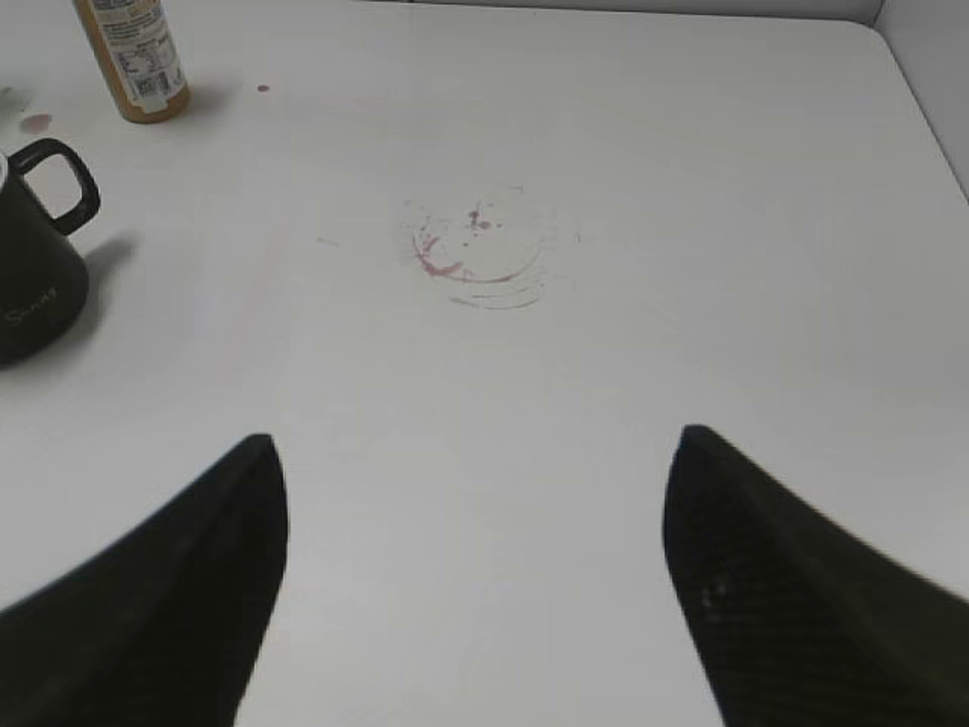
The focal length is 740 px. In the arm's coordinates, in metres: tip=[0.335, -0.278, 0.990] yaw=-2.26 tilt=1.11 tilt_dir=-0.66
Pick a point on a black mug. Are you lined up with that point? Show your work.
Black mug: pixel (38, 265)
Spot straight below the gripper: below the picture
Gap right in the picture ≈ -0.228 m
Gap up in the picture ≈ 0.214 m
Picture right, in the arm's axes = (cos(yaw), sin(yaw)) = (cos(-2.26), sin(-2.26)) = (-0.636, -0.772)
Picture up, in the arm's axes = (-sin(yaw), cos(yaw)) = (0.772, -0.636)
Move = gap right · picture right + gap up · picture up = -0.228 · (-0.636, -0.772) + 0.214 · (0.772, -0.636) = (0.310, 0.040) m
New position = tip + move = (0.335, -0.278) + (0.310, 0.040) = (0.645, -0.238) m
Distance to move = √(0.310² + 0.040²) = 0.313 m
Lined up (within 0.02 m)? 0.313 ≥ 0.02, so no
